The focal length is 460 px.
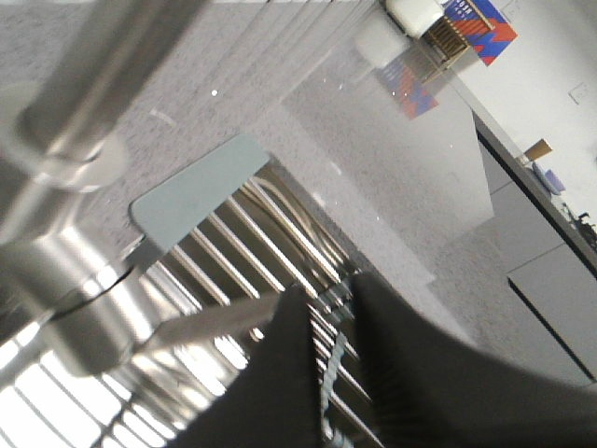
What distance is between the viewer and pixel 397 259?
0.517 meters

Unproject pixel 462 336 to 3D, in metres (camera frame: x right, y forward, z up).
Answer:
(0.192, 0.515, -0.147)

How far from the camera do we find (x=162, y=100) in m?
0.377

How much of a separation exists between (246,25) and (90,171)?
0.488 metres

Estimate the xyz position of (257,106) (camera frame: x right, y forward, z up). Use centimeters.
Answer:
(-3.4, 49.2, 10.4)

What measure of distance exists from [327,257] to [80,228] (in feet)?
0.952

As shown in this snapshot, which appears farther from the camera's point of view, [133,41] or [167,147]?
[167,147]

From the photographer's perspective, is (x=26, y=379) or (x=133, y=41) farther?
(x=26, y=379)

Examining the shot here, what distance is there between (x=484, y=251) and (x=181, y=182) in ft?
1.897

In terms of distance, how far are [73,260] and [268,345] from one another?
0.105 m

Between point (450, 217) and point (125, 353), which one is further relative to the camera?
point (450, 217)

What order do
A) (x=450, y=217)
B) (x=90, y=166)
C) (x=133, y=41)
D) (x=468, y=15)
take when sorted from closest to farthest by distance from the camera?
(x=133, y=41)
(x=90, y=166)
(x=450, y=217)
(x=468, y=15)

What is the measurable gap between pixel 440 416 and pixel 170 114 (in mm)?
353

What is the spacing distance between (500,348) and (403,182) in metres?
0.249

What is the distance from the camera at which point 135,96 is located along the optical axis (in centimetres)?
14.0

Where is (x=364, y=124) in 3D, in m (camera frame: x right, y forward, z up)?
(0.112, 0.695, 0.120)

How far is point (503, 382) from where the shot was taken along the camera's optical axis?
6.1 centimetres

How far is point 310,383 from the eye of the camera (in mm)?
73

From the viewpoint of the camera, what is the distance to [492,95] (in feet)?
5.752

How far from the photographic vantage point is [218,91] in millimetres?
451

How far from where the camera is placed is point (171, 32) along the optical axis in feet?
0.416

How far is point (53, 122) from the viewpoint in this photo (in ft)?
0.456

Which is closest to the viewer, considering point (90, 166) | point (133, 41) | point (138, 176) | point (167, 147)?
point (133, 41)
